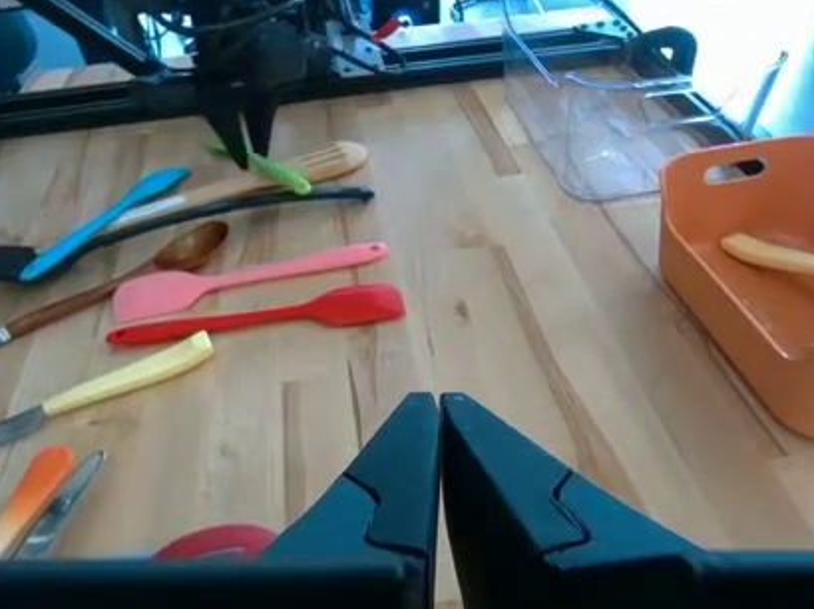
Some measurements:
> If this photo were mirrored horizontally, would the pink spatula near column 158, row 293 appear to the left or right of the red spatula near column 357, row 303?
Right
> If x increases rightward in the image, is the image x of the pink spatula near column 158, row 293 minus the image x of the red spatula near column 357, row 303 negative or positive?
Negative
